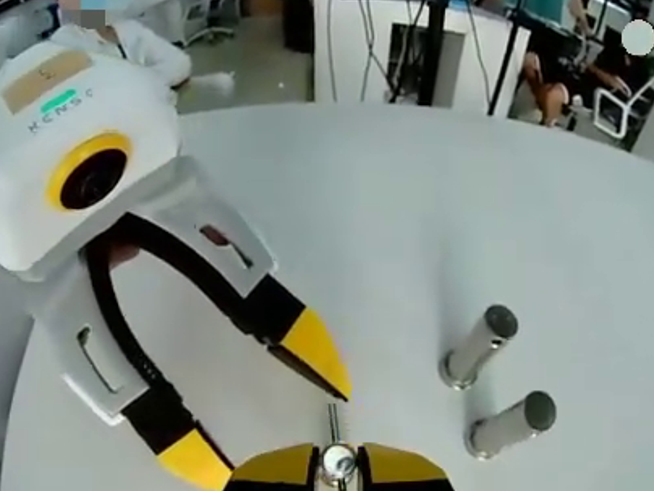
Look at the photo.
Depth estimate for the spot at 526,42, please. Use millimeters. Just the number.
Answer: 1428
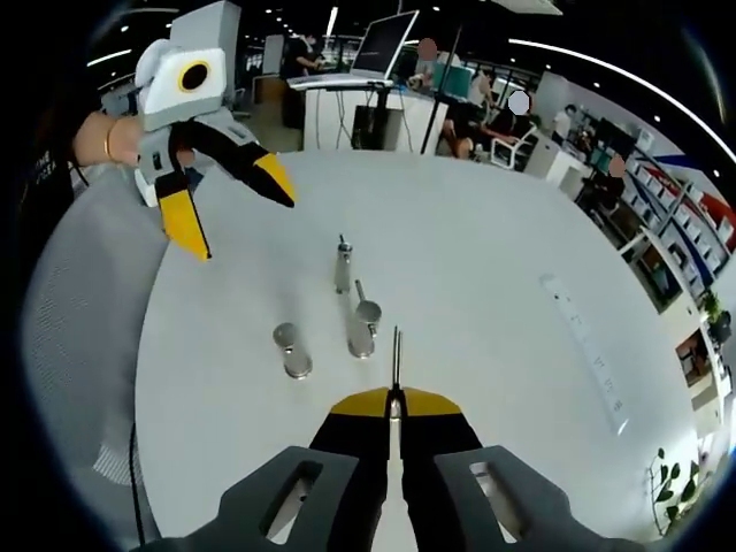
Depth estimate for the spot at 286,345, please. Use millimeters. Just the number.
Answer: 149
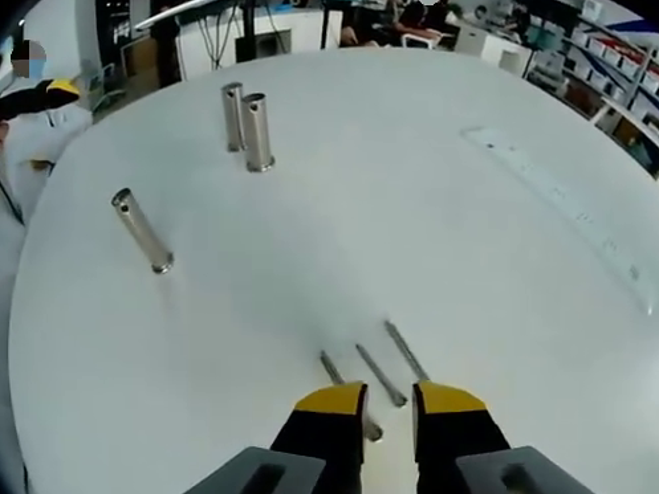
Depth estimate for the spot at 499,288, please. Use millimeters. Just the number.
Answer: 156
